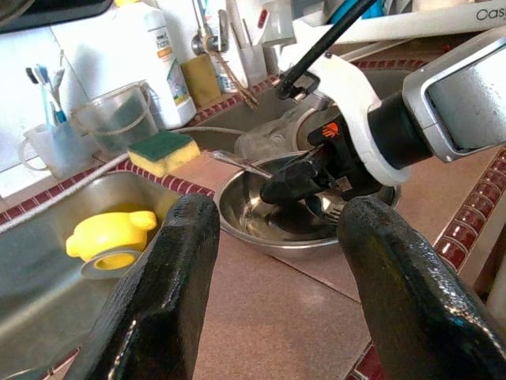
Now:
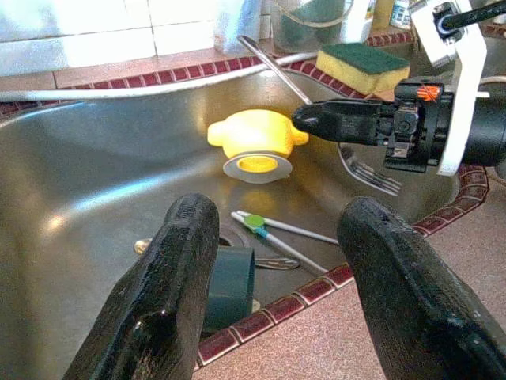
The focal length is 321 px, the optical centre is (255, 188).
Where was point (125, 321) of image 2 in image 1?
on the gripper
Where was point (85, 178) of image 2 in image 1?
out of view
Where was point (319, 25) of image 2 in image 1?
[122, 130]
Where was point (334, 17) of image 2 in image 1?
[135, 118]
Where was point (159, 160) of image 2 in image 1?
[27, 289]
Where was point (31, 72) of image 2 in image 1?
out of view
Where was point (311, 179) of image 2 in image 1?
hidden
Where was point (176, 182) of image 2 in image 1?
[52, 302]
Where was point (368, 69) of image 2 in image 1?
[156, 156]
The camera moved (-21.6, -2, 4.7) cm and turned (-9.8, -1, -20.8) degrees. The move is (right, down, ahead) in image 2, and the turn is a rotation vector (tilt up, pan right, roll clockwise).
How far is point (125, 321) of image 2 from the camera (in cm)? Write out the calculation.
In image 1: it moves with the camera, so can't triangulate
Depth ≈ 5.8 cm
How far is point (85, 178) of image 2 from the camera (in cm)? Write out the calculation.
In image 1: out of view, so can't triangulate
Depth ≈ 39.3 cm
